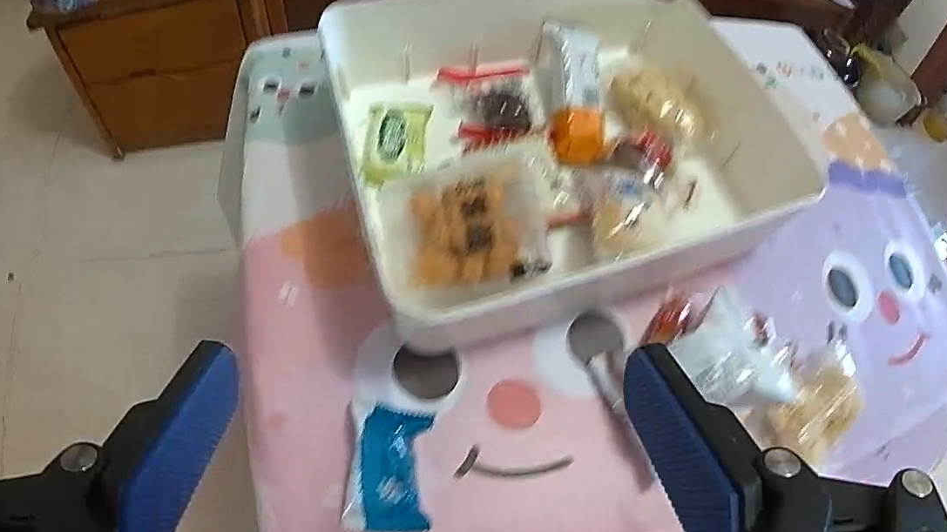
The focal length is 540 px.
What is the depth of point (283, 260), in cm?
34.8
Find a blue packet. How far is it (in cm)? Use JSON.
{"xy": [382, 489], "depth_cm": 25.9}
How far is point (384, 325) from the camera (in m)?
0.326
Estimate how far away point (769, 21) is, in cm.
124.2
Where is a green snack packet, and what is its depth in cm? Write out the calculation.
Pixel: (395, 144)
Edges: (366, 140), (425, 148)
Size in pixels = √((425 − 366)² + (148 − 140)²) = 60 px
True size ≈ 4.2 cm
Depth = focal length × true size / size in pixels = 540 × 4.2 / 60 = 37.8 cm
